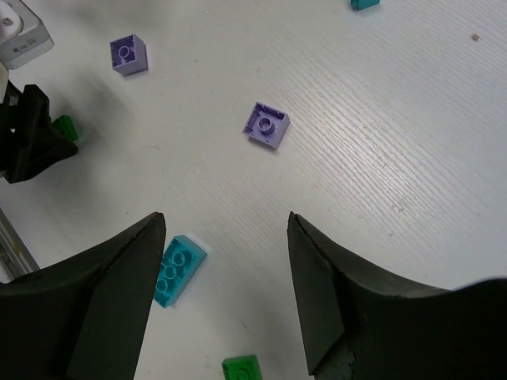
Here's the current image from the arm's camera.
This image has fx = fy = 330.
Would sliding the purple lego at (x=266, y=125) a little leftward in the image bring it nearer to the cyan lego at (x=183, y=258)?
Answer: Yes
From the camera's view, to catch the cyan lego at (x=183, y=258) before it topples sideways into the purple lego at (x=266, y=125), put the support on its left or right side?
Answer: Right
